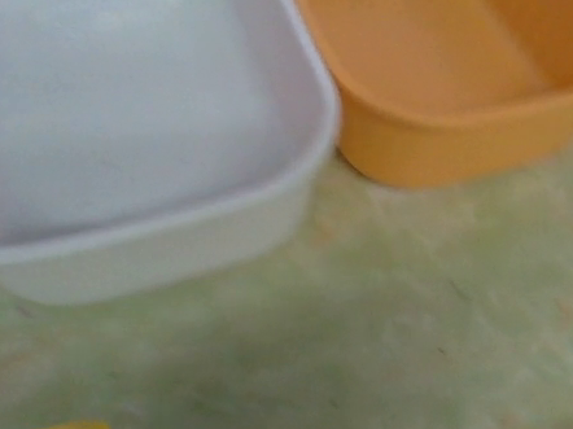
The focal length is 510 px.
1. If every pixel's y were replaced by height minus y, which side would the orange bin at [471, 57] land on, left or right?
right
2. If the image were mirrored left to right before planning, on which side, right or left, would the white plastic tub at [143, 113] appear?
right
